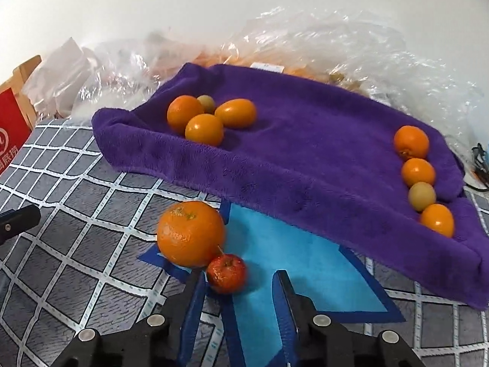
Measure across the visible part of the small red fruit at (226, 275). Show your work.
True size: about 2.2 cm
Endpoints: (226, 254), (226, 294)
Size in the image = 294 - 254 = 40 px
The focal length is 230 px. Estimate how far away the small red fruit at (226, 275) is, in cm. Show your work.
Distance = focal length * true size / size in the image = 230 * 2.2 / 40 = 12.7 cm
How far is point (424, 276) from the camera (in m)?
0.120
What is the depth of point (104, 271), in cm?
13.4
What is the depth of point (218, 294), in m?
0.128
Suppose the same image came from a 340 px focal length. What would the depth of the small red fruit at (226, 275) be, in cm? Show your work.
Distance = focal length * true size / size in the image = 340 * 2.2 / 40 = 18.7 cm
